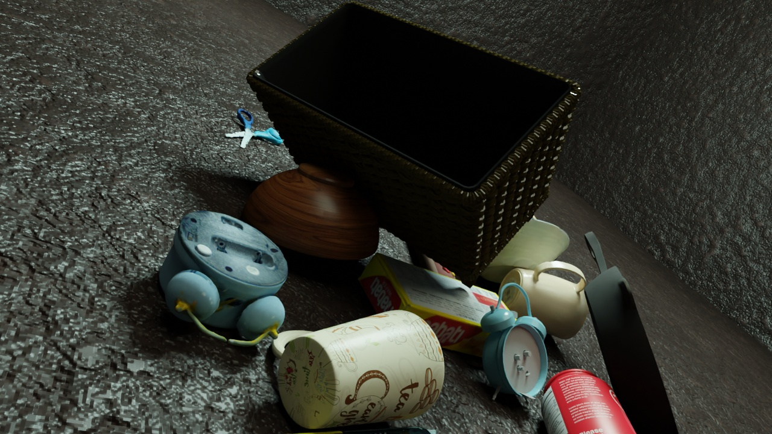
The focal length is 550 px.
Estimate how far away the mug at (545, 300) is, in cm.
77.6
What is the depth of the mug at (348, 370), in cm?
40.4
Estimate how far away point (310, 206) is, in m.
0.547
